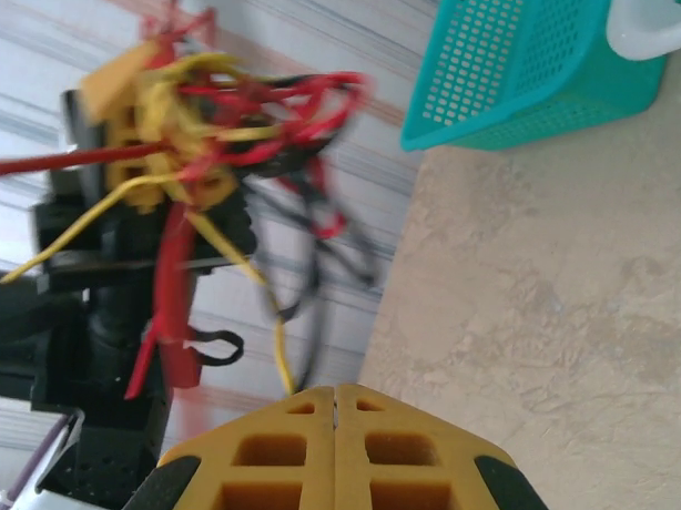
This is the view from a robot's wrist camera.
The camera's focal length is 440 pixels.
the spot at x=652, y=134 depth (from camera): 32.8 cm.
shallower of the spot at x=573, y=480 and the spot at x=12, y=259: The spot at x=573, y=480.
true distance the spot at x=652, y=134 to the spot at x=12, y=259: 72.5 cm.
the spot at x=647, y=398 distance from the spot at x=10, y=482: 77.4 cm.
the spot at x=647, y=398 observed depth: 27.8 cm.
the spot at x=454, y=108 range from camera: 51.0 cm.
